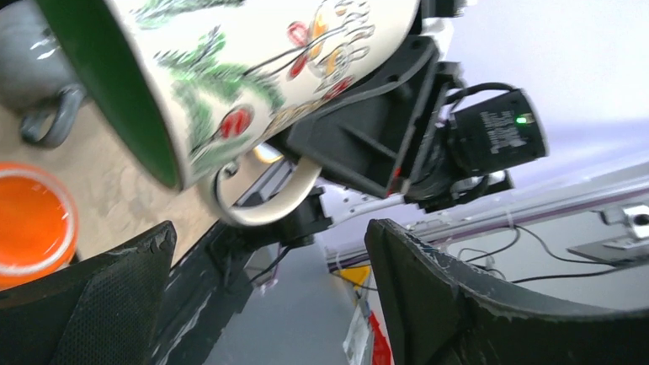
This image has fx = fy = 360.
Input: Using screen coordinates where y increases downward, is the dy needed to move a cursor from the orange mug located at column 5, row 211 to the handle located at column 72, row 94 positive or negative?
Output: negative
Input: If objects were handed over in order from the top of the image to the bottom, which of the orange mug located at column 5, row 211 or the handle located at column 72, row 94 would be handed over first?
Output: the handle
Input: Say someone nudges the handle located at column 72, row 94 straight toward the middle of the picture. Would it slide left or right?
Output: right
